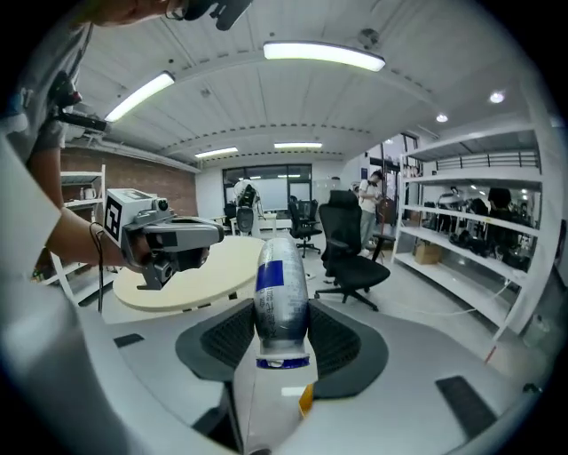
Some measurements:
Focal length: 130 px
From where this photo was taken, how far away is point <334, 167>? Roughly 4728 mm from the viewpoint.
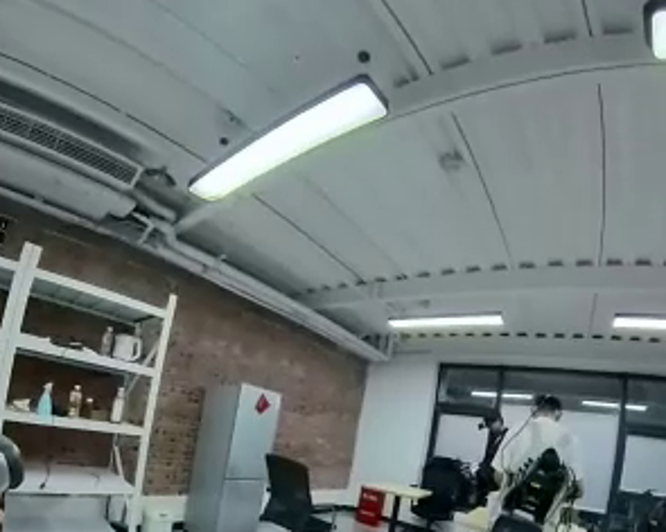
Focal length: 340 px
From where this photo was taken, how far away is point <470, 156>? Roughly 2104 mm from the viewpoint.
